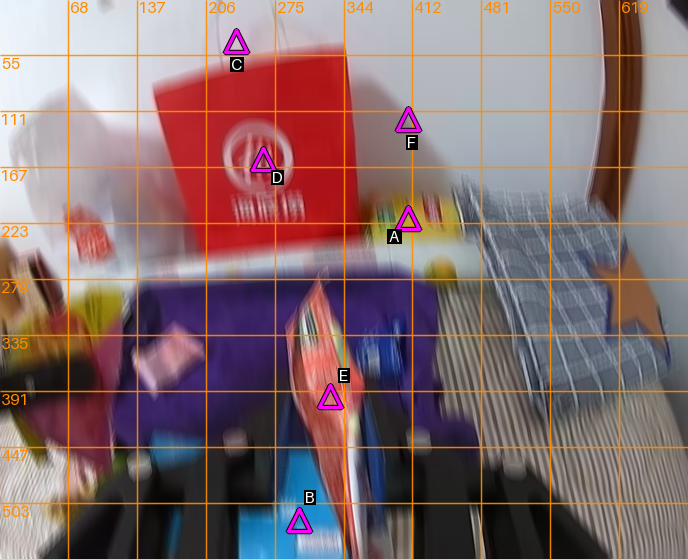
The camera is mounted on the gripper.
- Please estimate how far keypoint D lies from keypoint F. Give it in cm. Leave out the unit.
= 22.4
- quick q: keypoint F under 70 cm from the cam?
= yep
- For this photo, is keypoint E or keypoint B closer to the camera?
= keypoint E
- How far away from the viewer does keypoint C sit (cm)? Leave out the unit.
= 33.7
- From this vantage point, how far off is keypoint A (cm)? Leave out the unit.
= 42.4
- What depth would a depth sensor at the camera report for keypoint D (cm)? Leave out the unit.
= 33.7
